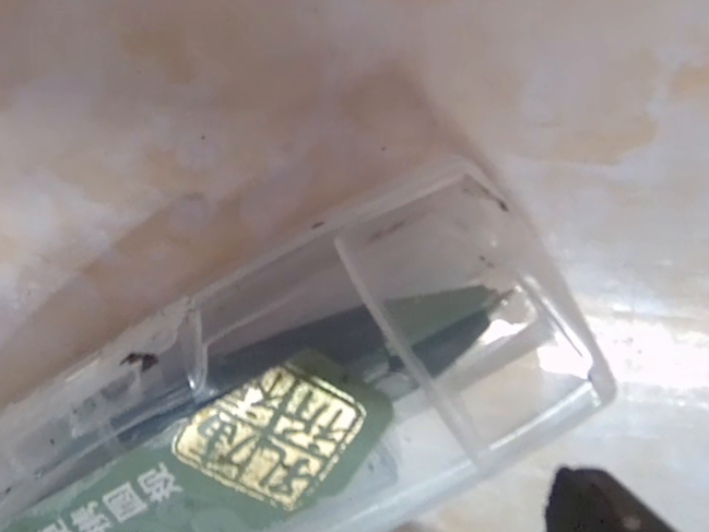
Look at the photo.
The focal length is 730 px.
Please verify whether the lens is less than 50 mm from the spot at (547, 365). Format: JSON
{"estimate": false}
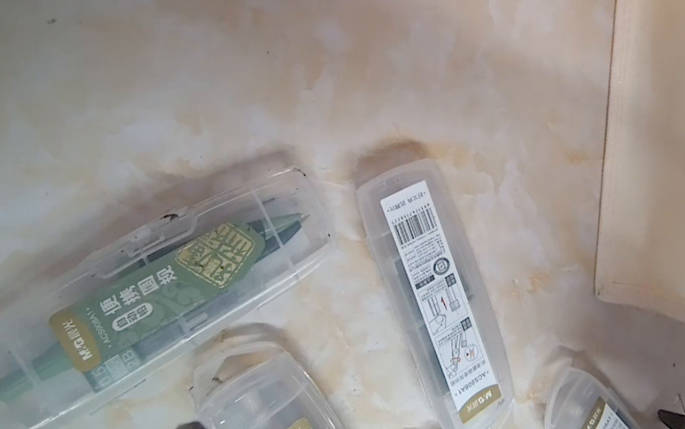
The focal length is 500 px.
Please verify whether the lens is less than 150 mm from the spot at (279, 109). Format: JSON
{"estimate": false}
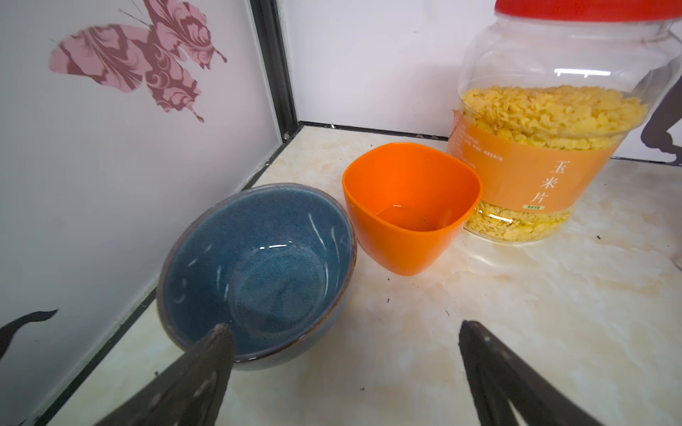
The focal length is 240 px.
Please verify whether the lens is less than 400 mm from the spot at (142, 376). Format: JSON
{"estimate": true}
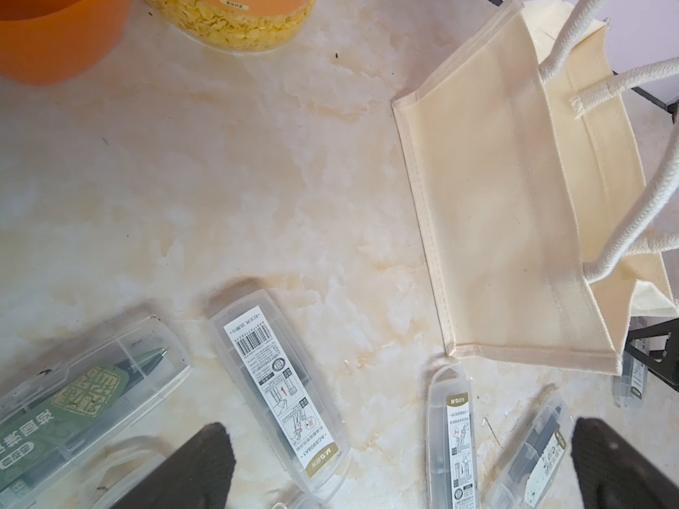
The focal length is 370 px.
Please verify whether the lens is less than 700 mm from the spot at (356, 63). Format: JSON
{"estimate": true}
